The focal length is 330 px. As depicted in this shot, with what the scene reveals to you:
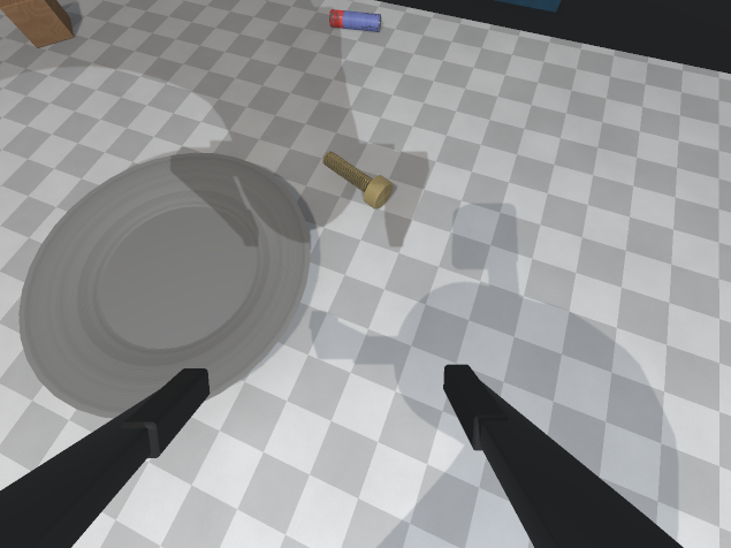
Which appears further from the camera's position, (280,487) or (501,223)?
(501,223)

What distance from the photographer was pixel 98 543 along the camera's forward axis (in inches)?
6.84

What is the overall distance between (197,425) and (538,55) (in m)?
0.410

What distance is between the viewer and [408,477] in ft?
0.593

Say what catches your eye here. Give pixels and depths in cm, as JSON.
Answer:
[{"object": "cube", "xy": [38, 18], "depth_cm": 31.7}, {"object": "bolt", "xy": [372, 188], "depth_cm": 23.0}, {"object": "battery", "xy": [355, 20], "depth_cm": 31.9}, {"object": "plate", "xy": [164, 281], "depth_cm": 22.6}]

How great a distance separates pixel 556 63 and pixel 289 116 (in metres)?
0.251

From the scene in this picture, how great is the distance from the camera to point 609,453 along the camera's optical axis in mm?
182

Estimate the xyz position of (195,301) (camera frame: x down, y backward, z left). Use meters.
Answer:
(0.018, -0.220, 0.114)

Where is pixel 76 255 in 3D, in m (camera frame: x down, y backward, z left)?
(-0.013, -0.228, 0.201)

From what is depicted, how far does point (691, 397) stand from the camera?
0.191 metres

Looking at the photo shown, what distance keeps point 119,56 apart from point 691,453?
548 mm

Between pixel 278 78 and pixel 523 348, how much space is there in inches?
12.16

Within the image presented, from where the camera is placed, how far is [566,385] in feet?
0.644

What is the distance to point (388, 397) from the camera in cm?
19.7

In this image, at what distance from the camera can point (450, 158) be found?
0.264 m

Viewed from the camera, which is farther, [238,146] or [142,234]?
[238,146]

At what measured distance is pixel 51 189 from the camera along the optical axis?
26.5 centimetres
